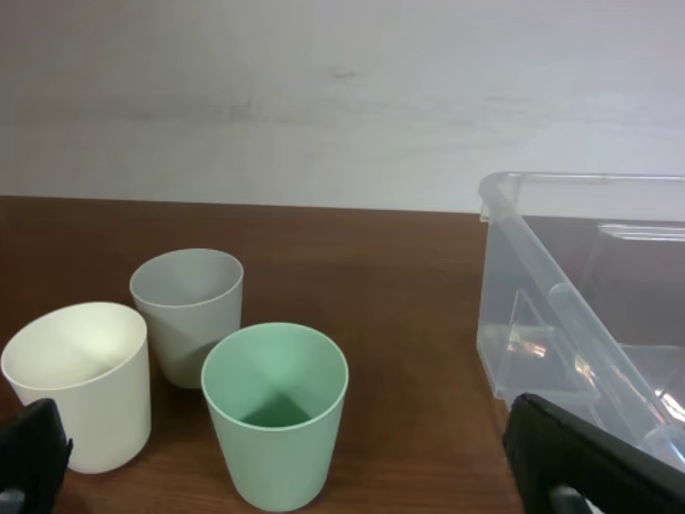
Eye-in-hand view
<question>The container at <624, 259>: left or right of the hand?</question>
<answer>right</answer>
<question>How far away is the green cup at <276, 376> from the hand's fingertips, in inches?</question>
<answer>7.7 in</answer>
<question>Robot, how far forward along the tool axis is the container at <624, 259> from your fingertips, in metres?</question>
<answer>0.240 m</answer>
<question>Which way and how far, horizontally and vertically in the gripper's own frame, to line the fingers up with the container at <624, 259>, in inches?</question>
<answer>9.9 in right, then 3.2 in down</answer>
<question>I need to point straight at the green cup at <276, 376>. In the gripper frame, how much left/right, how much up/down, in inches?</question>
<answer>0.3 in left, then 4.7 in down</answer>
